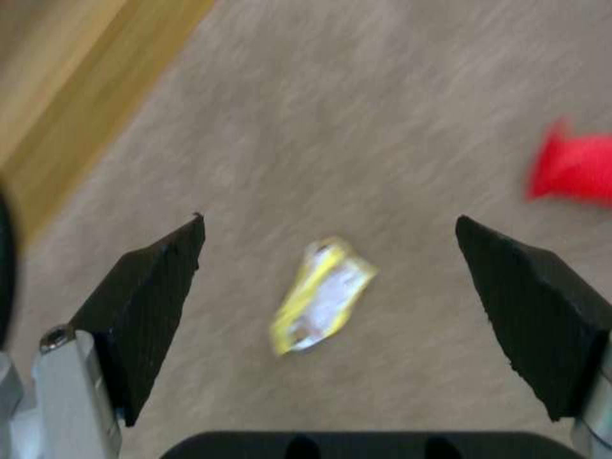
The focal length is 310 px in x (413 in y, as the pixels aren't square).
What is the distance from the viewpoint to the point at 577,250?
26.0cm

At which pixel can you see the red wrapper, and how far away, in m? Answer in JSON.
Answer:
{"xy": [574, 167], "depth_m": 0.263}

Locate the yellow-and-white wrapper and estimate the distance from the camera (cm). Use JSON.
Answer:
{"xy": [322, 295], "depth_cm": 31.4}

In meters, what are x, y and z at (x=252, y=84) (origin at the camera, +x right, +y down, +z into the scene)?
(-0.077, -0.149, 0.425)

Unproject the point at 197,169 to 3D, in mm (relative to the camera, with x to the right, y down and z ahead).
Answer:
(-147, -60, 414)

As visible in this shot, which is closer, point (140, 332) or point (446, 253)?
point (140, 332)

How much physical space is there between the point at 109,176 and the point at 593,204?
1.913 feet

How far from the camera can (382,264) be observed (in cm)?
30.6

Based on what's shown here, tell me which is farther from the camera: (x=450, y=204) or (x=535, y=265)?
(x=450, y=204)

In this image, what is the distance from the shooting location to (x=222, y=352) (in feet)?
1.080

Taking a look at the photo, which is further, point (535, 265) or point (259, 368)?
point (259, 368)

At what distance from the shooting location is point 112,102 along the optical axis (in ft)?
1.596

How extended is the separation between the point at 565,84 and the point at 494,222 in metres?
0.129

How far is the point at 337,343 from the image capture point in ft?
0.978

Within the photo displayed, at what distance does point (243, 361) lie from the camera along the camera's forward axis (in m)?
0.320

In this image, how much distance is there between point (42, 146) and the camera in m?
0.447

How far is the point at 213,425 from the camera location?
0.312 metres

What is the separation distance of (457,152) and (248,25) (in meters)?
0.327

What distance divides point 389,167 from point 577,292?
0.263 metres
